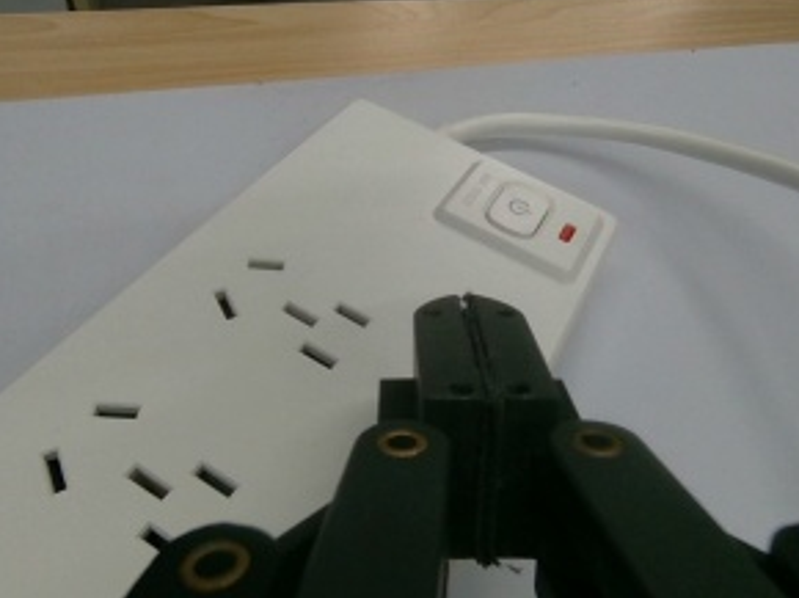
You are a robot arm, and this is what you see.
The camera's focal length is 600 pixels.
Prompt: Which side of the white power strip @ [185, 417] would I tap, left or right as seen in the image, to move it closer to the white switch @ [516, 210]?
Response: left

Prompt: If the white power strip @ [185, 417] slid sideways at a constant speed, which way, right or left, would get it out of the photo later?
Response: right

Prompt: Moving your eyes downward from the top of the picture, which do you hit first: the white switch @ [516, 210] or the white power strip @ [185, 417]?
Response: the white switch

